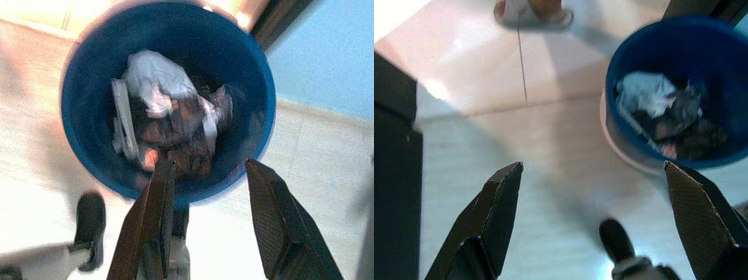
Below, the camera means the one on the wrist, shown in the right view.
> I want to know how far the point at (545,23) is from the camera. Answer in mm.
724 mm.
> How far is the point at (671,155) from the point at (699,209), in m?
Around 0.456 m, point to point.
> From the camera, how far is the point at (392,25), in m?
Its depth is about 0.784 m.
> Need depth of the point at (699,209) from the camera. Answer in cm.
That's 8.1 cm.
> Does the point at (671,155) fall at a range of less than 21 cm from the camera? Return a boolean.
false
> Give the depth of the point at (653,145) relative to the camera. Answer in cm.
Around 49.0 cm.
